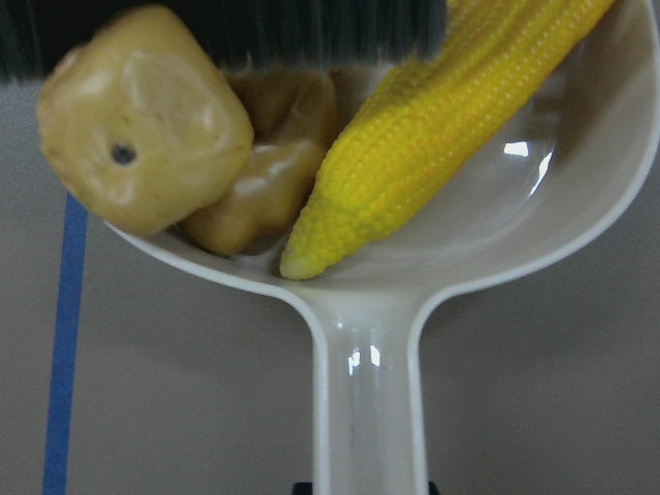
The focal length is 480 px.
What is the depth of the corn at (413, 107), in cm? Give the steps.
Real size ≈ 4.0 cm
Edges: (383, 80), (469, 157)
Size in the image = √((469 - 383)² + (157 - 80)²) = 115 px
Distance from the camera = focal length × real size / size in the image = 480 × 4.0 / 115 = 16.7 cm
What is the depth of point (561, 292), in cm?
21.2
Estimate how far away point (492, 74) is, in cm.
16.4
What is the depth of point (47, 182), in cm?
21.5
